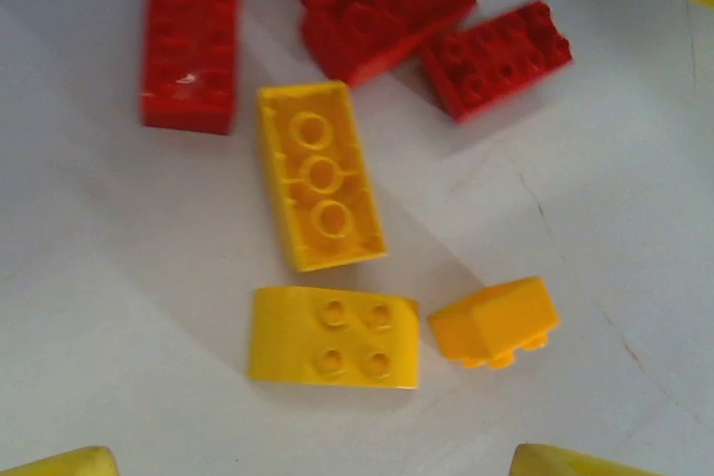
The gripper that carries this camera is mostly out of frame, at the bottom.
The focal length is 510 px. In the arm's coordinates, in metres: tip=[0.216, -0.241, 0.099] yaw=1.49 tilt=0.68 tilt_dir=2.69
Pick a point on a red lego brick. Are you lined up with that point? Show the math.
Red lego brick: at (481, 64)
Going straight down, the gripper lands at: (244, 429)
Offset right in the picture ~ 0.088 m
Offset up in the picture ~ 0.139 m
Picture right, in the arm's axes = (cos(yaw), sin(yaw)) = (cos(1.49), sin(1.49)) = (0.081, 0.997)
Picture up, in the arm's axes = (-sin(yaw), cos(yaw)) = (-0.997, 0.081)
Move = offset right * picture right + offset up * picture up = 0.088 * (0.081, 0.997) + 0.139 * (-0.997, 0.081) = (-0.131, 0.099) m
Goal = tip + move = (0.216, -0.241) + (-0.131, 0.099) = (0.085, -0.142) m
Length of the move = sqrt((-0.131)**2 + 0.099**2) = 0.164 m
Lined up (within 0.02 m)? 0.164 >= 0.02, so no
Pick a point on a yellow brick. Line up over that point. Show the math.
Yellow brick: at (309, 137)
Going straight down, the gripper lands at: (244, 429)
Offset right in the picture ~ 0.017 m
Offset up in the picture ~ 0.100 m
Picture right, in the arm's axes = (cos(yaw), sin(yaw)) = (cos(1.49), sin(1.49)) = (0.081, 0.997)
Picture up, in the arm's axes = (-sin(yaw), cos(yaw)) = (-0.997, 0.081)
Move = offset right * picture right + offset up * picture up = 0.017 * (0.081, 0.997) + 0.100 * (-0.997, 0.081) = (-0.098, 0.025) m
Goal = tip + move = (0.216, -0.241) + (-0.098, 0.025) = (0.118, -0.216) m
Length of the move = sqrt((-0.098)**2 + 0.025**2) = 0.101 m
Lined up before the move (within 0.02 m)? 0.101 >= 0.02, so no
